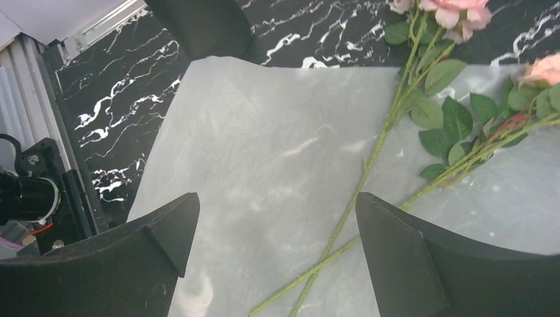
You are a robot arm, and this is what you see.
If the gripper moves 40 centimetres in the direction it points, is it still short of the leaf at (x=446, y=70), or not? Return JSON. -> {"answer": false}
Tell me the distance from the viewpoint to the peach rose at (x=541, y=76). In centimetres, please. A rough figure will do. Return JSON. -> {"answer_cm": 28}
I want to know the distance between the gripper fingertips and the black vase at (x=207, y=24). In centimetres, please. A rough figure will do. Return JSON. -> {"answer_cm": 27}
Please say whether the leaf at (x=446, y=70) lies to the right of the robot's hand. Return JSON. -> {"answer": true}
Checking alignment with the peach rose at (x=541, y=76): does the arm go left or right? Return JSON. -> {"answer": "right"}
